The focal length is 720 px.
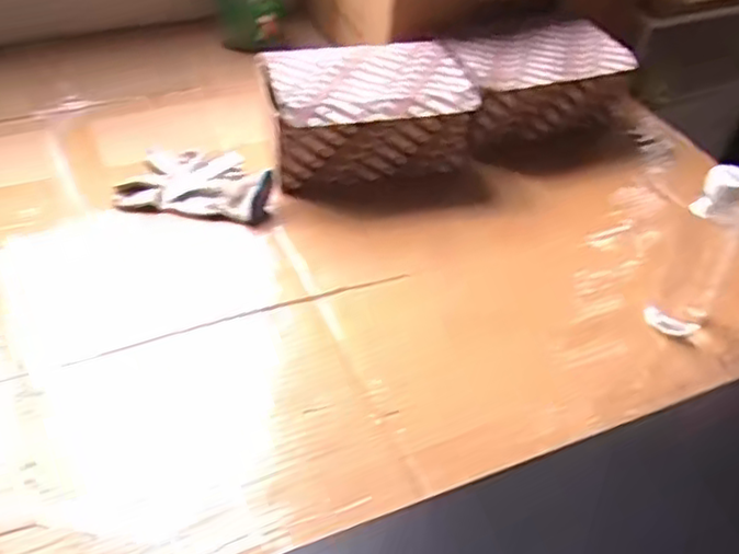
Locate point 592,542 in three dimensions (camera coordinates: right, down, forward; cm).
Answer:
(18.9, 22.5, 61.3)

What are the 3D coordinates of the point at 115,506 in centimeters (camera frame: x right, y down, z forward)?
(-19.8, 17.9, 56.5)

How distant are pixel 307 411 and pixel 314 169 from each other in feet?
1.07

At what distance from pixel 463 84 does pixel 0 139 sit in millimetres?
593

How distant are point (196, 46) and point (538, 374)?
2.344ft

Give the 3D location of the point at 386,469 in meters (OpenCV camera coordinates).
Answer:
(0.014, 0.162, 0.611)

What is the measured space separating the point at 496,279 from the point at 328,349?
0.21 m

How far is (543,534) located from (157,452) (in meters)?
0.34

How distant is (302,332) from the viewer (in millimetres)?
703

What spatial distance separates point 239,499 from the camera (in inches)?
22.67

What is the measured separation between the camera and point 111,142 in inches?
35.59

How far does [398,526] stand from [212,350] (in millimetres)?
241

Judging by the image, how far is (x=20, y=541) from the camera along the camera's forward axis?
537mm

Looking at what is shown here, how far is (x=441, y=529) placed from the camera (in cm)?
64.1

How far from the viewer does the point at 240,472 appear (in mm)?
594

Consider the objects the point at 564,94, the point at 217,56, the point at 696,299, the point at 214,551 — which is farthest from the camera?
the point at 217,56

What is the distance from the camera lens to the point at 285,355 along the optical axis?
0.69 m

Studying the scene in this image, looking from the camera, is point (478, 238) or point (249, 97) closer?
point (478, 238)

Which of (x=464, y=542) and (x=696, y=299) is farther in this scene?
(x=696, y=299)

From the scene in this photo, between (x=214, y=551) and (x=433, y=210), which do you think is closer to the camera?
(x=214, y=551)

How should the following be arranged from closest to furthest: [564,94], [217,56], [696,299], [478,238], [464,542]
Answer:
[464,542] < [696,299] < [478,238] < [564,94] < [217,56]

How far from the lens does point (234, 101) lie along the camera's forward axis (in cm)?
99.6

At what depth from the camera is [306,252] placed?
0.83m
